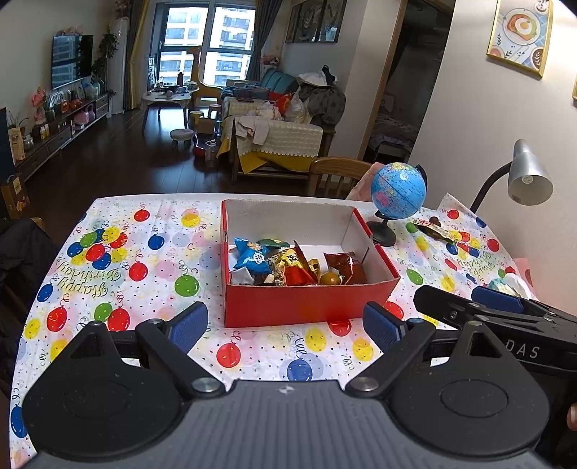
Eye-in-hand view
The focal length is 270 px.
**Question:** Which object lies further away from the lens, the red cardboard box at (296,303) or the loose snack packet at (435,229)?
**Answer:** the loose snack packet

**Question:** Measure how far the red cardboard box at (296,303) and the surface at (80,291) are from each other.
**Answer:** 38.3 centimeters

**Question:** what depth is the surface at (353,58) at
**Answer:** 175.1 centimeters

**Question:** i need the depth for the surface at (468,130)
**Answer:** 90.6 centimeters

**Question:** Which sits closer to the camera, the surface at (383,51) or the blue globe at (397,191), in this frame?
**Answer:** the blue globe at (397,191)

**Question:** Give the depth of the surface at (330,58) relative to the camera.
**Answer:** 212.6 centimeters

**Question:** How much is the distance from the surface at (319,53) to the blue globe at (397,191)?
**Answer:** 258.2 centimeters

**Question:** Can you tell how far the surface at (436,262) is from the camera?
**Answer:** 61.6 centimeters

